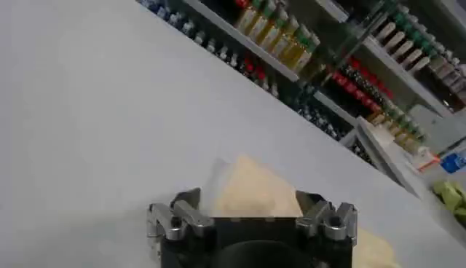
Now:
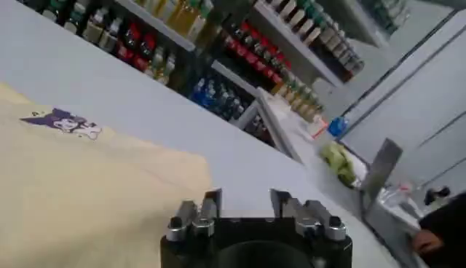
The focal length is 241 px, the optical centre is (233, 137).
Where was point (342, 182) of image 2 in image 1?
[460, 222]
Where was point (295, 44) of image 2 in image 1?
[399, 73]
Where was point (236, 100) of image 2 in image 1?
[330, 126]
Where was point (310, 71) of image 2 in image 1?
[411, 99]
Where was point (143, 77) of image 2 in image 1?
[300, 117]
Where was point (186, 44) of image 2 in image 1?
[291, 74]
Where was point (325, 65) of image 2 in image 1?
[431, 94]
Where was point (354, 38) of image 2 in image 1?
out of view
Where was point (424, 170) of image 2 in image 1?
out of view
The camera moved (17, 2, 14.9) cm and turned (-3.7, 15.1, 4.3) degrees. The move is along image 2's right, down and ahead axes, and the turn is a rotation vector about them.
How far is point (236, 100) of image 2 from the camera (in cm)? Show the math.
In image 1: (330, 126)
Lens distortion: small
With the camera's turn undone = (330, 126) rotated by (3.7, -15.1, -4.3) degrees = (261, 107)
Disparity in x = 261 - 236 = 25 px
Pixels from centre = 261 - 233 = 28 px
Depth = (focal length · move right - pixels from centre · move ahead) / disparity = (241 · 17 - 28 · 14.9) / 25 = (4097 - 417.2) / 25 = 3679.8 / 25 = 147.2 cm
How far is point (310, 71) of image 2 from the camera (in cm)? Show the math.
In image 1: (411, 99)
Lens distortion: small
With the camera's turn undone = (411, 99) rotated by (3.7, -15.1, -4.3) degrees = (325, 80)
Disparity in x = 325 - 310 = 15 px
Pixels from centre = 325 - 233 = 92 px
Depth = (focal length · move right - pixels from centre · move ahead) / disparity = (241 · 17 - 92 · 14.9) / 15 = (4097 - 1370.8) / 15 = 2726.2 / 15 = 181.7 cm
